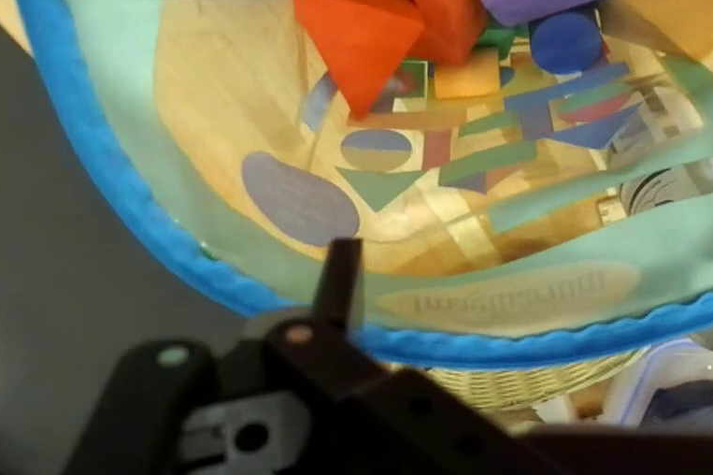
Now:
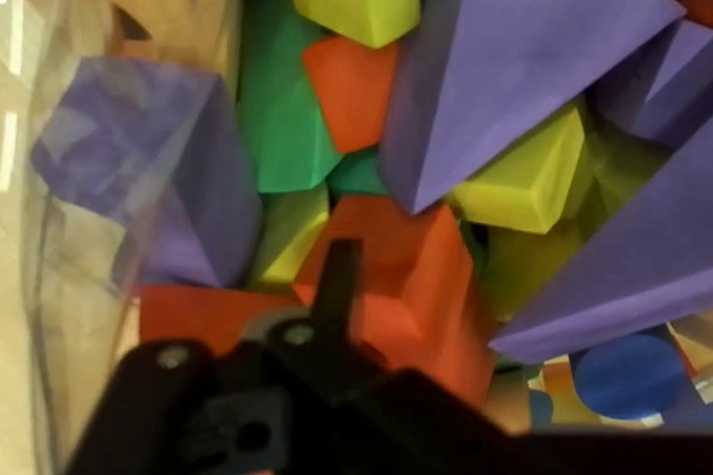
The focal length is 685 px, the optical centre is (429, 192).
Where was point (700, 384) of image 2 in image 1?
[610, 56]
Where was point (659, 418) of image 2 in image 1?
[580, 75]
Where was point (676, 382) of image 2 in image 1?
[594, 50]
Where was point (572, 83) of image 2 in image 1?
out of view
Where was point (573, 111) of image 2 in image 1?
out of view
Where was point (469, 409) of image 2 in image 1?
on the gripper
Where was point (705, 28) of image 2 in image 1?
out of view
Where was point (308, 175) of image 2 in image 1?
out of view
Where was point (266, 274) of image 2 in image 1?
out of view
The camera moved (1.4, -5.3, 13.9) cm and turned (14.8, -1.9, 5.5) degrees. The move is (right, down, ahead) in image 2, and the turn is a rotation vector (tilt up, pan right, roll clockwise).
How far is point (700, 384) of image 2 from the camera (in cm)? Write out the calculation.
In image 1: (610, 56)
Lens distortion: small
Without the rotation = (610, 56) rotated by (-14.8, 1.9, -5.5) degrees = (625, 217)
Shift in y = 217 - 384 = -167 px
Pixels from centre = 217 - 192 = 25 px
Depth = (focal length * move down - pixels from centre * move ahead) / shift = (685 * (-5.3) - 25 * 13.9) / (-167) = (-3630.5 - 347.5) / (-167) = -3978 / (-167) = 23.8 cm
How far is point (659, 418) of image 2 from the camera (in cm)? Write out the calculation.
In image 1: (580, 75)
Lens distortion: small
Without the rotation = (580, 75) rotated by (-14.8, 1.9, -5.5) degrees = (599, 238)
Shift in y = 238 - 418 = -180 px
Pixels from centre = 238 - 192 = 46 px
Depth = (focal length * move down - pixels from centre * move ahead) / shift = (685 * (-5.3) - 46 * 13.9) / (-180) = (-3630.5 - 639.4) / (-180) = -4269.9 / (-180) = 23.7 cm
